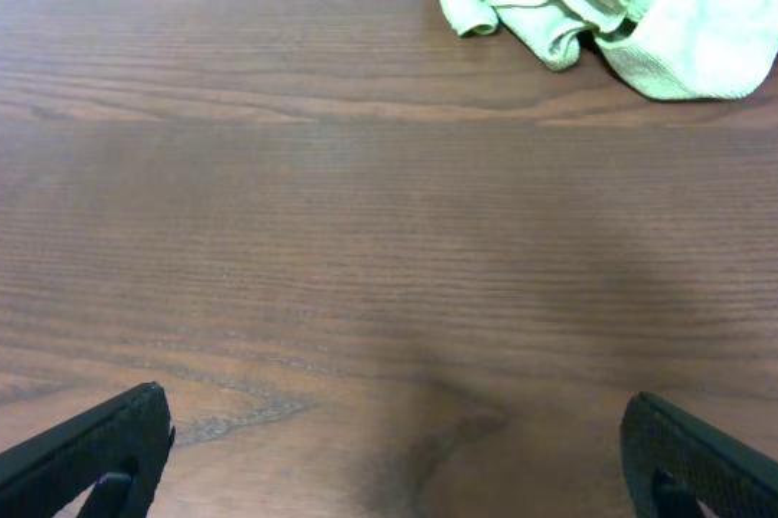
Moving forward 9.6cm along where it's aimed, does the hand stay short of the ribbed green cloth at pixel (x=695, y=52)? yep
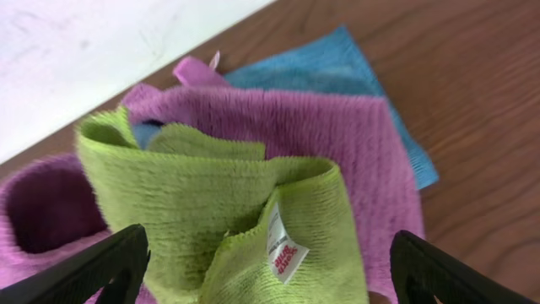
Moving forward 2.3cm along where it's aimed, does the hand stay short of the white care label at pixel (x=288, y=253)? yep
